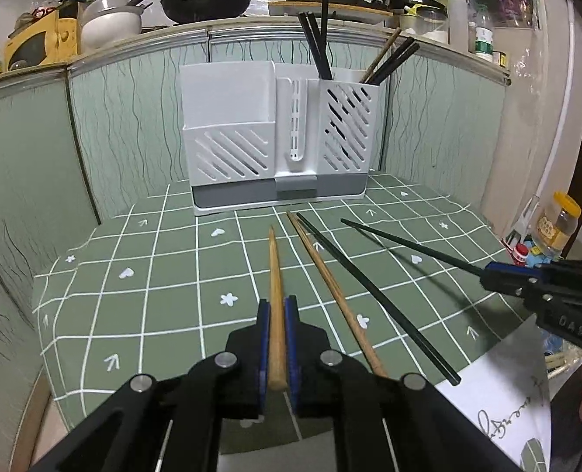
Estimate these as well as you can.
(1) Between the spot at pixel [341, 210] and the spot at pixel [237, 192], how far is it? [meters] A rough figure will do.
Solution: The spot at pixel [237, 192] and the spot at pixel [341, 210] are 0.13 metres apart.
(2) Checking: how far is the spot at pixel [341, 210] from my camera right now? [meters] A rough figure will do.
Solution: Looking through the camera, the spot at pixel [341, 210] is about 0.34 metres away.
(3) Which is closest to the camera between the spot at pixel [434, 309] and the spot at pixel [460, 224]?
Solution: Of the spot at pixel [434, 309] and the spot at pixel [460, 224], the lower depth value goes to the spot at pixel [434, 309].
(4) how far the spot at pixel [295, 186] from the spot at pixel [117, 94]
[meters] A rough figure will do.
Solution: Straight-line distance, the spot at pixel [295, 186] to the spot at pixel [117, 94]: 0.61 metres.
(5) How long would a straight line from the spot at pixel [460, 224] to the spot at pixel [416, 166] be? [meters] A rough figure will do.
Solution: Taking depth into account, the spot at pixel [460, 224] and the spot at pixel [416, 166] are 0.42 metres apart.
